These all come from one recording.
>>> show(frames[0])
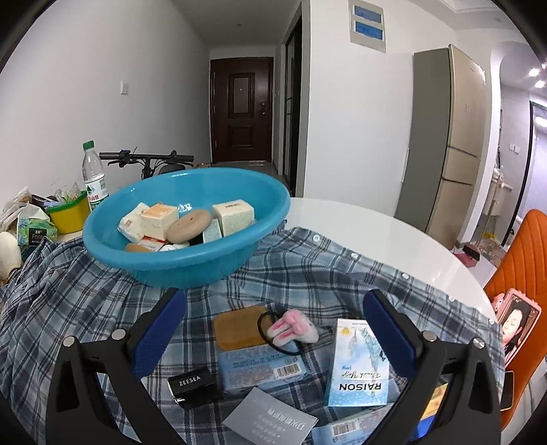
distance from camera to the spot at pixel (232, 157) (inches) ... 160
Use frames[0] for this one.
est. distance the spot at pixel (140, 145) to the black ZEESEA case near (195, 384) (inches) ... 65
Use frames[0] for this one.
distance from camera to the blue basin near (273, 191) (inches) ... 14
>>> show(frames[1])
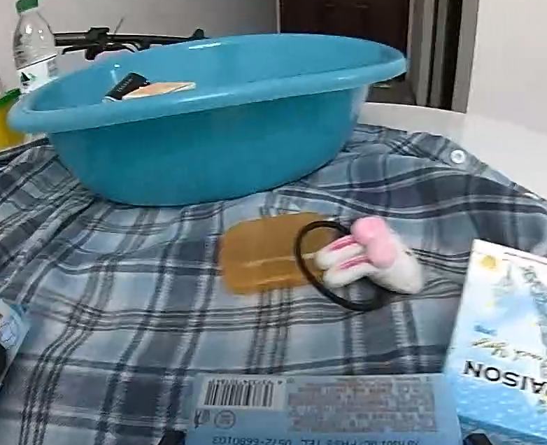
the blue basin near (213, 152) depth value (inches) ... 11
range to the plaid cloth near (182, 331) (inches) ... 8
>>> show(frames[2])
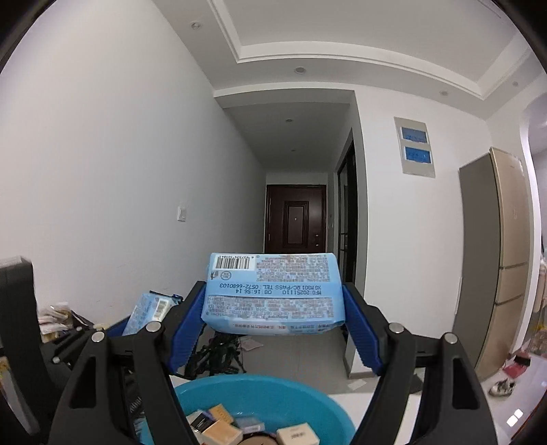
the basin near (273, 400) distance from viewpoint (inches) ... 13
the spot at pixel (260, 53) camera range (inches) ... 47
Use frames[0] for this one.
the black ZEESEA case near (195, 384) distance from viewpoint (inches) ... 5
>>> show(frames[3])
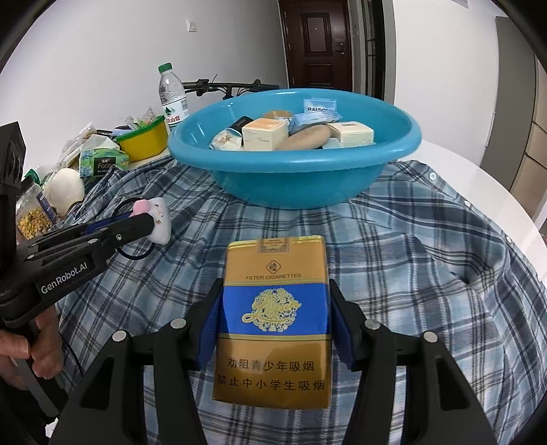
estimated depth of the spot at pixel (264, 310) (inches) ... 4
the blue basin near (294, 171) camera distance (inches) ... 6
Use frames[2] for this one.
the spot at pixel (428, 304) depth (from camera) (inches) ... 49
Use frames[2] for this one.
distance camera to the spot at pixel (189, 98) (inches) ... 48
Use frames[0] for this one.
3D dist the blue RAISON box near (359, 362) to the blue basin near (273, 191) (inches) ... 11
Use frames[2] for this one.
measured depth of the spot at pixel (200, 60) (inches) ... 46
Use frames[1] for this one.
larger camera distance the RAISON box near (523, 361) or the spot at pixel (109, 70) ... spot at pixel (109, 70)
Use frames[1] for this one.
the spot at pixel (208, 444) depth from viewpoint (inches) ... 4
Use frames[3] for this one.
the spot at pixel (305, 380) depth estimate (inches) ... 3
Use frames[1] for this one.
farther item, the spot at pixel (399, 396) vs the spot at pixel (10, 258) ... spot at pixel (10, 258)
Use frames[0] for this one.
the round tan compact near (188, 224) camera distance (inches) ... 12
